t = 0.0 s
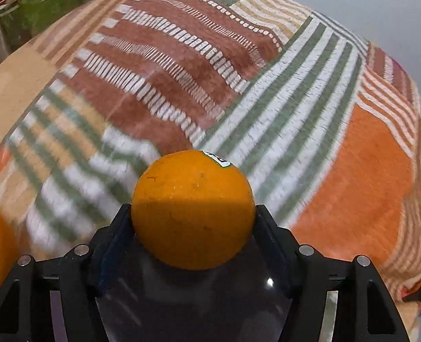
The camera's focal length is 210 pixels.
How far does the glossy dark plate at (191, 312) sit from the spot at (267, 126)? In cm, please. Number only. 15.2
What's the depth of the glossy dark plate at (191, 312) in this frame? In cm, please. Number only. 11.3
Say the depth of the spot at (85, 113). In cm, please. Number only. 16.0
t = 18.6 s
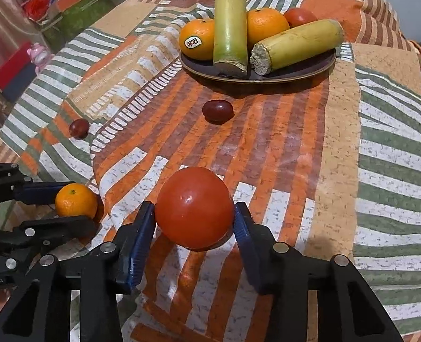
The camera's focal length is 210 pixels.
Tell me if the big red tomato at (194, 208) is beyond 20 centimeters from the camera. No
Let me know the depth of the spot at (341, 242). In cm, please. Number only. 10.8
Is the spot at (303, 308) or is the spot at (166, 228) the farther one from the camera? spot at (166, 228)
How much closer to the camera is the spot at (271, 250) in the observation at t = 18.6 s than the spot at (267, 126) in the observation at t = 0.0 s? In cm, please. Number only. 9.1
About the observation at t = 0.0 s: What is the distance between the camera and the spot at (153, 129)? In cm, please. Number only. 15.5
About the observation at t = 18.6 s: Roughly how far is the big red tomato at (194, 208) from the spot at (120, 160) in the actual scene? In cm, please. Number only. 8.8
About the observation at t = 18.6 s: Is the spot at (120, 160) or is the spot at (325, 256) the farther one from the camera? spot at (120, 160)
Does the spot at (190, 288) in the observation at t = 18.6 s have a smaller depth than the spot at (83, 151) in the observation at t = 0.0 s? Yes
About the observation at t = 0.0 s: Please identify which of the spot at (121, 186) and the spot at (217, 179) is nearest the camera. spot at (217, 179)
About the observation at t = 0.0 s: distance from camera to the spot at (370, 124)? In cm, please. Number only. 17.2
